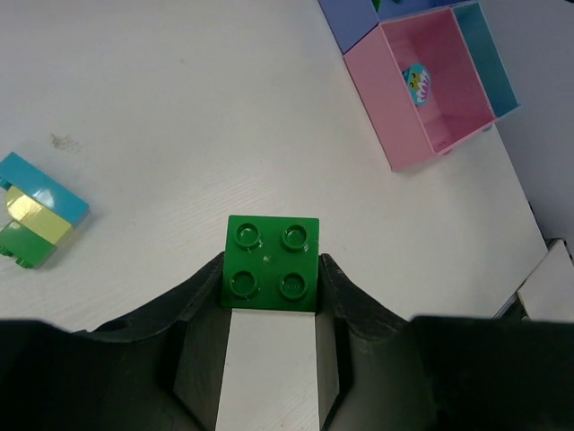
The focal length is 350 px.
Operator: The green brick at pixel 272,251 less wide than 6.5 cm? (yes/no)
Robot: Yes
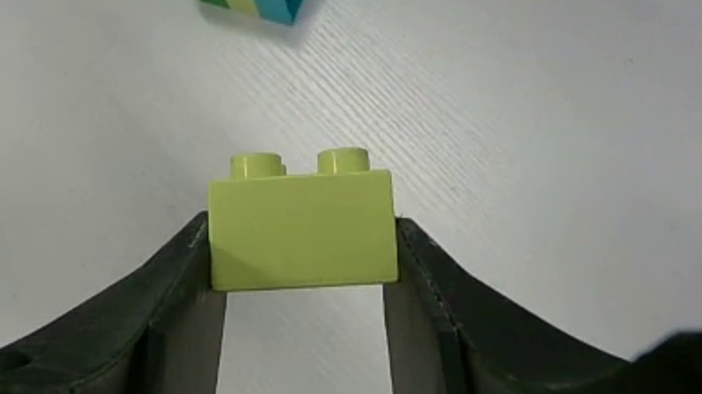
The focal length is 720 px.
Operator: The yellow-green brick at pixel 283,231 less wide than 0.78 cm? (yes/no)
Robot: No
